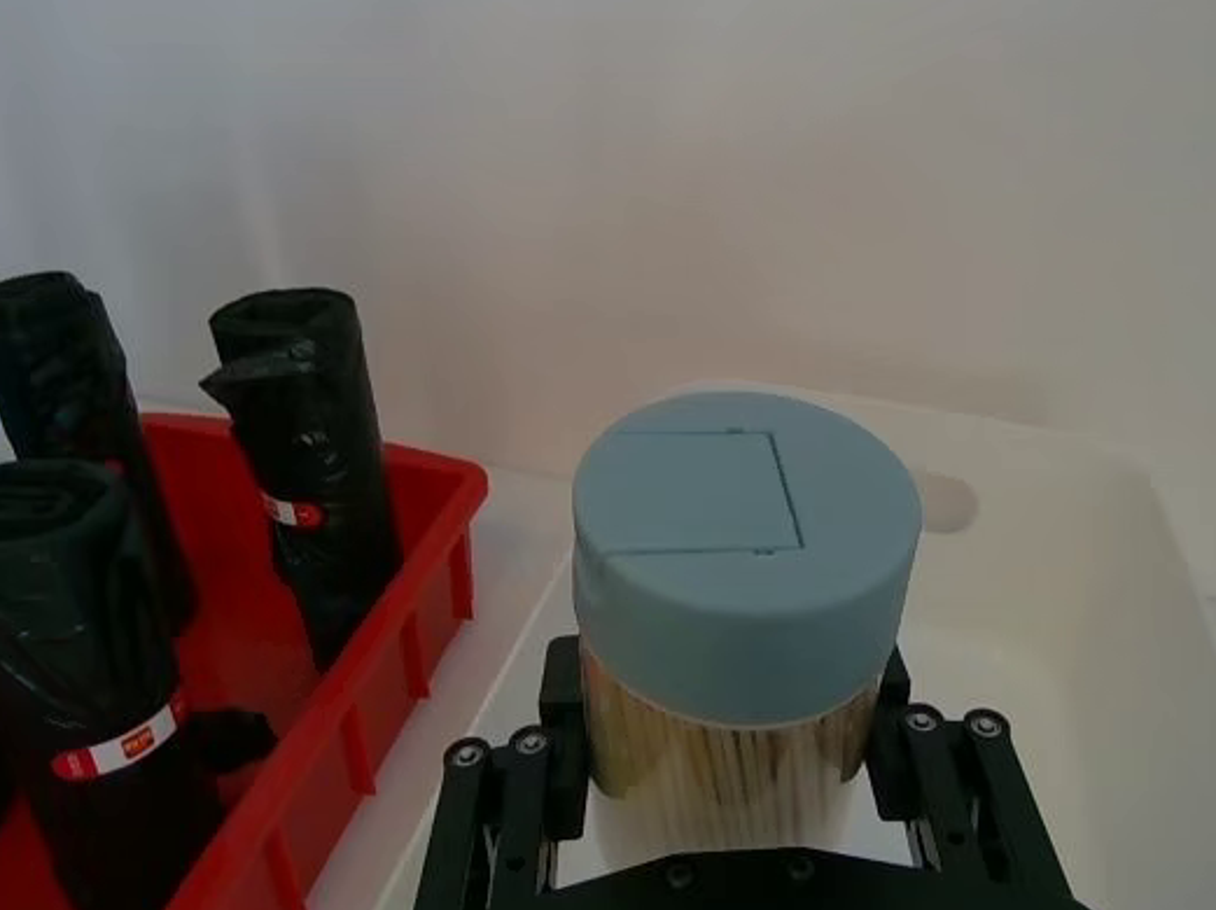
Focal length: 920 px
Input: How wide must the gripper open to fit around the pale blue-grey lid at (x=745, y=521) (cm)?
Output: Approximately 4.1 cm
